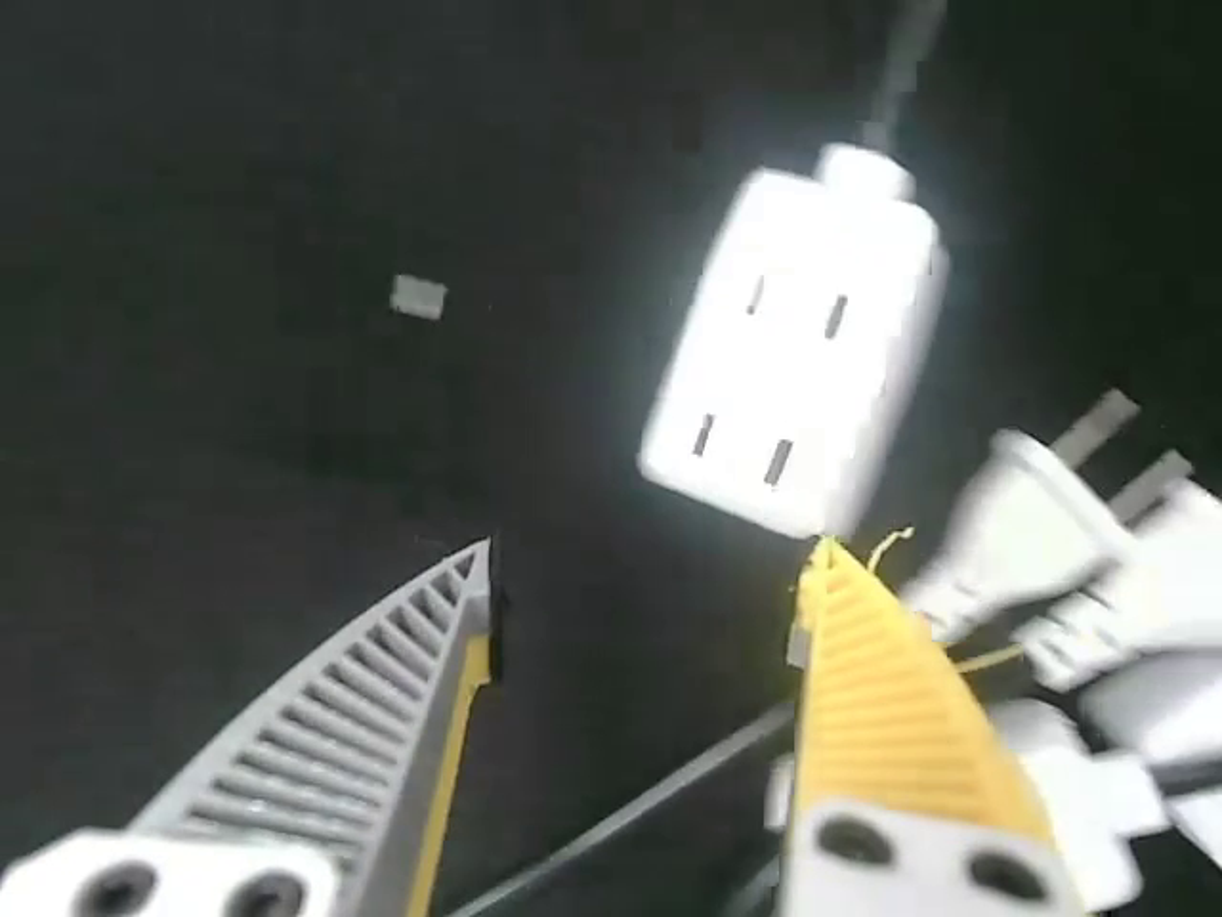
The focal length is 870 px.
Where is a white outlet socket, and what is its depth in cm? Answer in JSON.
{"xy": [795, 362], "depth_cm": 12.1}
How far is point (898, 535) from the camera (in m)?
0.144
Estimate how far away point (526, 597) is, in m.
0.153
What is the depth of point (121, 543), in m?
0.162
